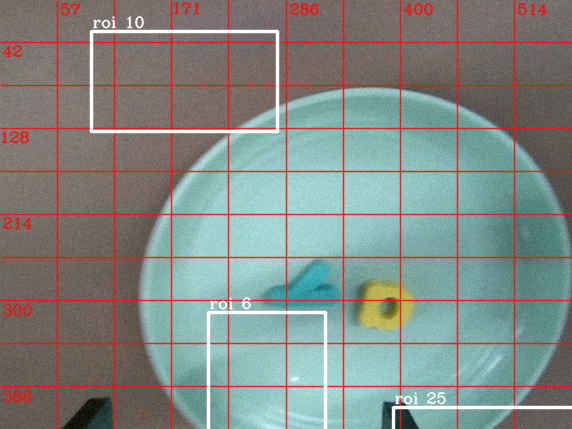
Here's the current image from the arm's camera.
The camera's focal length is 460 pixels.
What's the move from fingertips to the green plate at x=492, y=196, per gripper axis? The displacement from the fingertips to the green plate at x=492, y=196 in the end-effector frame is 10.9 centimeters to the right, 7.7 centimeters up and 5.6 centimeters forward.
